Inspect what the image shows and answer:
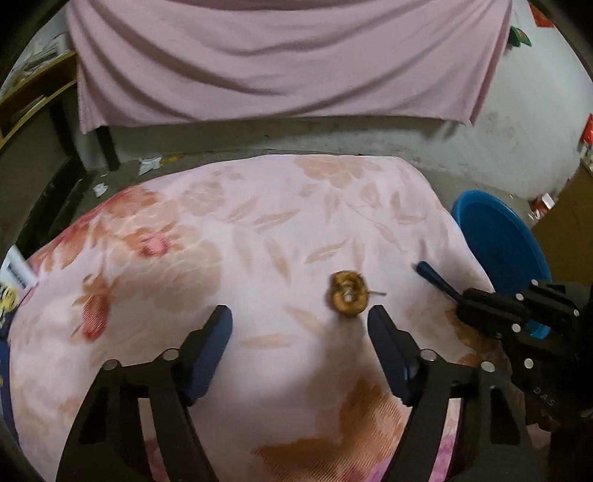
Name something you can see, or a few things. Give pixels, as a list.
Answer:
- brown dried fruit ring (348, 297)

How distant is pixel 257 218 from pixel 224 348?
0.276 ft

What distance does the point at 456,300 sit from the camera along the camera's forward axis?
4.88 inches

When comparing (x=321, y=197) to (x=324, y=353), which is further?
(x=321, y=197)

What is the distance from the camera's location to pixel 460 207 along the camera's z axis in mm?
253

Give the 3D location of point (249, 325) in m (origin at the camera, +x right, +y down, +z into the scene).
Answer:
(-0.024, 0.038, 0.109)

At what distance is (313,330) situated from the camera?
0.112 m

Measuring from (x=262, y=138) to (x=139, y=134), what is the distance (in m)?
0.613

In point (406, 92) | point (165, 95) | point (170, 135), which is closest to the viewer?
point (165, 95)

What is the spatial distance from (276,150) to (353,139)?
1.238 ft

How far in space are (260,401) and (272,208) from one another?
11.6 centimetres

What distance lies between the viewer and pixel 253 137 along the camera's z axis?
3.067 feet

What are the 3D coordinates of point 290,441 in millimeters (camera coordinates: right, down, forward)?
(-3, 79, 70)

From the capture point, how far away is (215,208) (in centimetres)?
14.3

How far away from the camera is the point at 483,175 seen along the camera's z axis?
45.66 inches

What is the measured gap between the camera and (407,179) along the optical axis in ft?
0.598

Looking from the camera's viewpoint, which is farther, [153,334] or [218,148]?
[218,148]

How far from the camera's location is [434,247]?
0.149 metres
